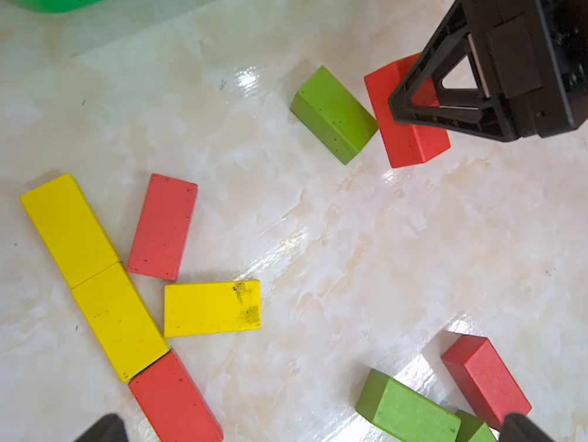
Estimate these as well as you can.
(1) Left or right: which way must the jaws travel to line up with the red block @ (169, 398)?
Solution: left
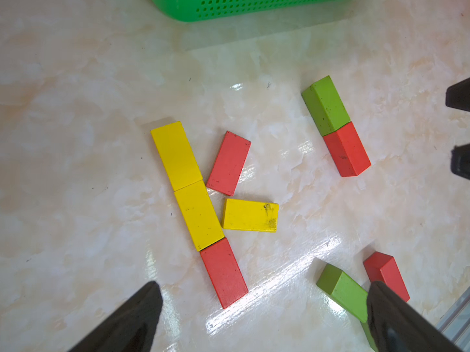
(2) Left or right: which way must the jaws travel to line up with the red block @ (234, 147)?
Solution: left
